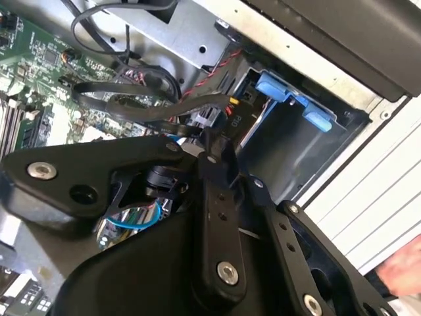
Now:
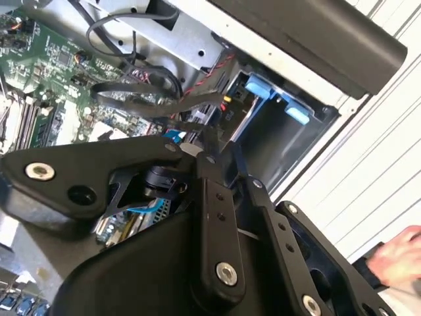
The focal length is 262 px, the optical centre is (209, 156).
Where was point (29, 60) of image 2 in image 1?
[12, 59]
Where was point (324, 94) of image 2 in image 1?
[352, 96]
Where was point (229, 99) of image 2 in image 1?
[237, 102]
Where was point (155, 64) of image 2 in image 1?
[151, 64]
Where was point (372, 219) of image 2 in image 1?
[385, 230]
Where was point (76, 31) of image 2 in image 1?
[63, 27]
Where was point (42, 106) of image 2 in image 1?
[27, 110]
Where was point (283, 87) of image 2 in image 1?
[300, 87]
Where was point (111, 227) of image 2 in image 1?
[105, 239]
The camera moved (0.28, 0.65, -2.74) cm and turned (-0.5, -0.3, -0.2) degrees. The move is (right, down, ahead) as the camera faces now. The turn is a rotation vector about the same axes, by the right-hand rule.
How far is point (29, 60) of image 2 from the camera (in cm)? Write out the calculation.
Same point in image 1: (12, 59)
Lens distortion: small
With the camera's turn undone = (12, 59) rotated by (0.5, 0.3, 0.2) degrees = (14, 56)
Parallax in x = 14 - 29 = -15 px
Pixels from centre = 14 - 209 = -195 px
Depth = (focal length * move right - pixels from centre * move ahead) / parallax = (262 * 0.28 - (-195) * (-2.74)) / (-15) = (73.36 - 534.3) / (-15) = -460.94 / (-15) = 30.7 cm
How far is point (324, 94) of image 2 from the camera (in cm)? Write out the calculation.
Same point in image 1: (352, 96)
Lens distortion: small
With the camera's turn undone = (352, 96) rotated by (0.5, 0.3, 0.2) degrees = (354, 94)
Parallax in x = 354 - 324 = 30 px
Pixels from centre = 354 - 209 = 145 px
Depth = (focal length * move right - pixels from centre * move ahead) / parallax = (262 * 0.28 - 145 * (-2.74)) / 30 = (73.36 - (-397.3)) / 30 = 470.66 / 30 = 15.7 cm
